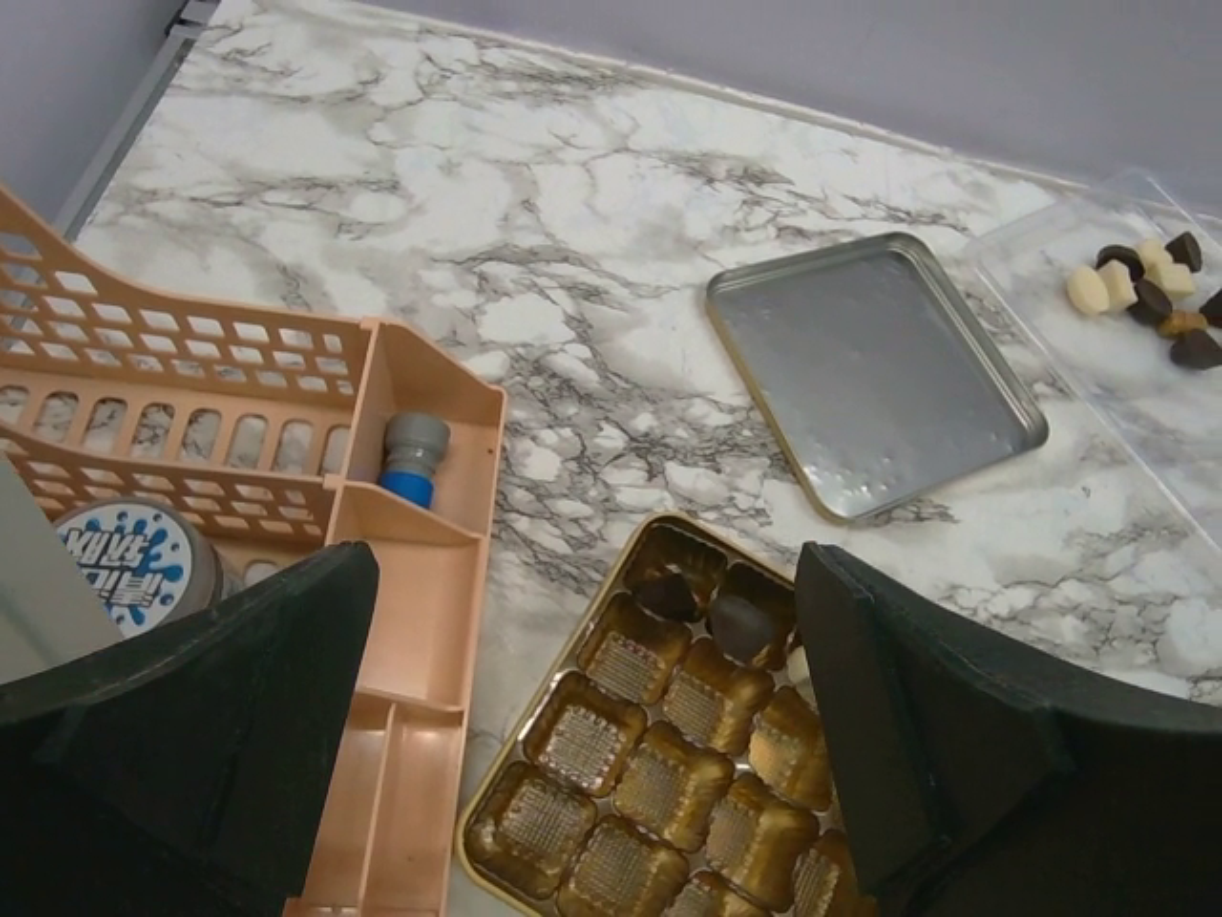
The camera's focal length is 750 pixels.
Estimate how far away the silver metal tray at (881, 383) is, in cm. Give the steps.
Physical size ≈ 18.4 cm
Edges: (814, 253), (940, 482)
Size in pixels = √((940 − 814)² + (482 − 253)²) = 261 px
Distance = focal length × physical size / size in pixels = 750 × 18.4 / 261 = 52.9 cm
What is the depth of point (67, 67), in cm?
47.2
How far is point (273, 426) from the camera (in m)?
0.401
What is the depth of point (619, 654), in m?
0.375
